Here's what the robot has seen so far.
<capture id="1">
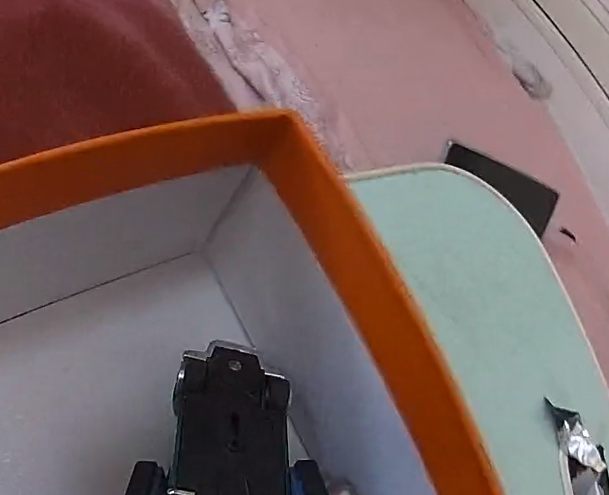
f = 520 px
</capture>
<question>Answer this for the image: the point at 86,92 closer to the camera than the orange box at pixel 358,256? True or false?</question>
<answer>false</answer>
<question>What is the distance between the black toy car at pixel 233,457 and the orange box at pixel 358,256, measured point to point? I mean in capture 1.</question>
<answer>5.4 centimeters or so.</answer>
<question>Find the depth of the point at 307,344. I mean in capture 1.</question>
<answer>About 13.0 centimeters.</answer>
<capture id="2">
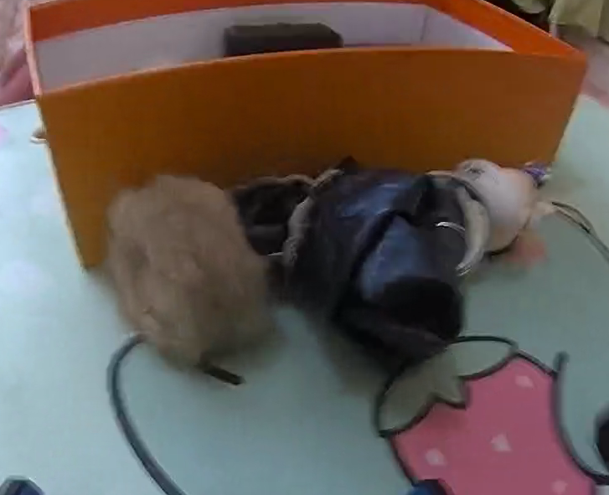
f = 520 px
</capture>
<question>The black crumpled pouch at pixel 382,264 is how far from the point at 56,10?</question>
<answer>Looks like 20.0 centimeters.</answer>
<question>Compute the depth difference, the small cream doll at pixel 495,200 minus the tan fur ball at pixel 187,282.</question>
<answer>Roughly 4.6 centimeters farther from the camera.</answer>
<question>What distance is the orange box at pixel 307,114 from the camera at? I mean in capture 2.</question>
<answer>16.6 centimeters, roughly.</answer>
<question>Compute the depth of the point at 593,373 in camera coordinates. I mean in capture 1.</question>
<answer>The point at 593,373 sits about 23.5 centimeters away.</answer>
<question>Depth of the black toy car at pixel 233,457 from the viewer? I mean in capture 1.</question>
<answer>Estimated at 11.0 centimeters.</answer>
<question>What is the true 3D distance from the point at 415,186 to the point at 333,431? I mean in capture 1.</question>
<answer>Estimated: 13.4 centimeters.</answer>
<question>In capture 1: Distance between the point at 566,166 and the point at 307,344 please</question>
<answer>About 72.9 centimeters.</answer>
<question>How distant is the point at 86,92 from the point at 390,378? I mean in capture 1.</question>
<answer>Close to 11.8 centimeters.</answer>
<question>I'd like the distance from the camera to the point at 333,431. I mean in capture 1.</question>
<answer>12.9 centimeters from the camera.</answer>
